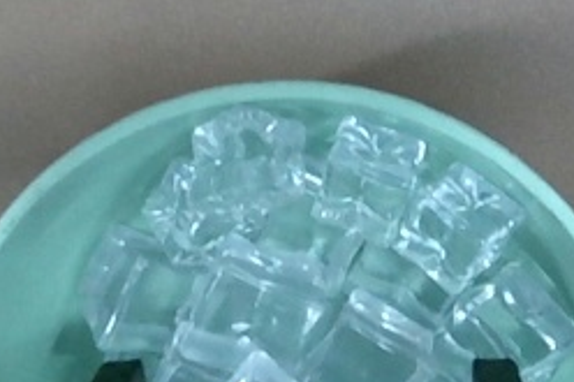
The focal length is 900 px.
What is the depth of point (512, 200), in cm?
16.6
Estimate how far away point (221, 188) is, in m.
0.19
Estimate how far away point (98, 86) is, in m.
0.21
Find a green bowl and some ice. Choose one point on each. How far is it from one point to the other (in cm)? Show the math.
Green bowl: at (19, 360), depth ≈ 18.3 cm
Ice: at (457, 228), depth ≈ 17.8 cm
Difference in the image plane ≈ 9.4 cm
Depth difference = 18.3 - 17.8 = 0.5 cm
Distance = √(difference in the image plane² + depth difference²) = √(9.4² + 0.5²) = 9.4 cm
